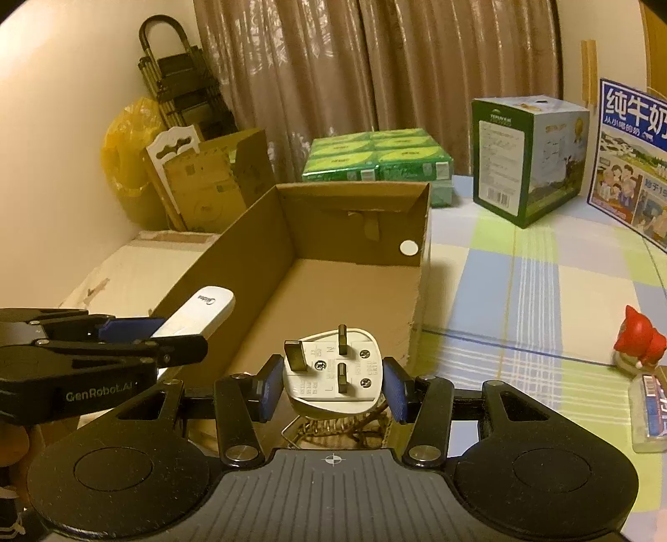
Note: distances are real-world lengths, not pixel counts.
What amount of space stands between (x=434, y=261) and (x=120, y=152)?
1424 mm

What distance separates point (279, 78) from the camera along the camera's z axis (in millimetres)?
1380

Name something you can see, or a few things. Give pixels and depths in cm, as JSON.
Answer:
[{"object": "pale checked cloth", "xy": [534, 275], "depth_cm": 37.5}]

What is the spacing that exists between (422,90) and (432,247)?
1.145 meters

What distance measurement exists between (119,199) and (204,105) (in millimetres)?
758

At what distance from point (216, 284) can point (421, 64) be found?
4.520 ft

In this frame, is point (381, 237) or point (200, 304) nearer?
point (200, 304)

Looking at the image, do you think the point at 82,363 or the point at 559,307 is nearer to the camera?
the point at 82,363

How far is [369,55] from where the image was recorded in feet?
3.663

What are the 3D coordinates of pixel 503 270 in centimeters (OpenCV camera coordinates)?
(23.9, -2.6, 39.5)

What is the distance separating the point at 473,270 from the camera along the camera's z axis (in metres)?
0.405

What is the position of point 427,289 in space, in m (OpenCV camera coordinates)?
(0.120, 0.001, 0.389)

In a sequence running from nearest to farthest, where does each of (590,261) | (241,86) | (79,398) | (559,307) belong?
(79,398)
(559,307)
(590,261)
(241,86)

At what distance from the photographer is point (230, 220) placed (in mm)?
1206

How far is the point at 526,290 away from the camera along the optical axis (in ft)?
1.176

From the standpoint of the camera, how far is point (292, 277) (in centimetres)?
45.6

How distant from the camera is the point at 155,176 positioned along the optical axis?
1.164 metres

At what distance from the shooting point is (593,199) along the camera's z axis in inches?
18.43
